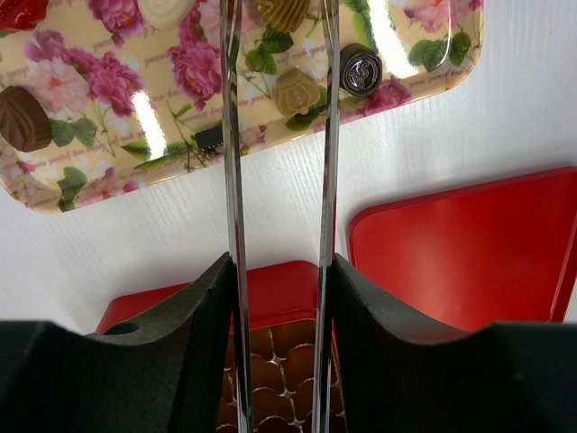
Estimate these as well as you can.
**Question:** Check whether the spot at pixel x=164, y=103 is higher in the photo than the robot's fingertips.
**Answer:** yes

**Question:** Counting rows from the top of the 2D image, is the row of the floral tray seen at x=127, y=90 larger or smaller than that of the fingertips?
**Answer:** smaller

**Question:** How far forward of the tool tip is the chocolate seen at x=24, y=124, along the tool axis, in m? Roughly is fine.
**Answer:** 0.09 m

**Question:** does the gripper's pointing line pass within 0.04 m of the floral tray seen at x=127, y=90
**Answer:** no

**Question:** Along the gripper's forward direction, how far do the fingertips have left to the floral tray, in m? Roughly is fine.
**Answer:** 0.11 m

